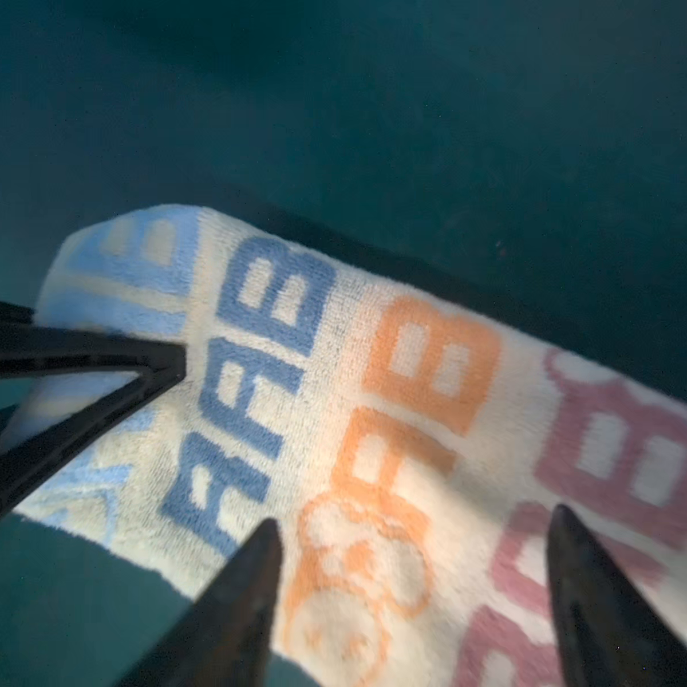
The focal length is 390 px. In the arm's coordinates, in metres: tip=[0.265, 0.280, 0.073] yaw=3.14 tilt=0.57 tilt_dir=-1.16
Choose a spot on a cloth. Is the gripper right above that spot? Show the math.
Cloth: at (367, 416)
Going straight down, the gripper lands at: (416, 490)
Gap right in the image ≈ -0.017 m
Gap up in the image ≈ 0.022 m
Image right, in the arm's axes = (cos(yaw), sin(yaw)) = (cos(3.14), sin(3.14)) = (-1.000, 0.002)
Image up, in the arm's axes = (-sin(yaw), cos(yaw)) = (-0.002, -1.000)
Move = gap right × image right + gap up × image up = -0.017 × (-1.000, 0.002) + 0.022 × (-0.002, -1.000) = (0.017, -0.022) m
Goal = tip + move = (0.265, 0.280) + (0.017, -0.022) = (0.282, 0.258) m
Length of the move = √(0.017² + (-0.022)²) = 0.028 m
Lined up (within 0.02 m)? 0.028 ≥ 0.02, so no
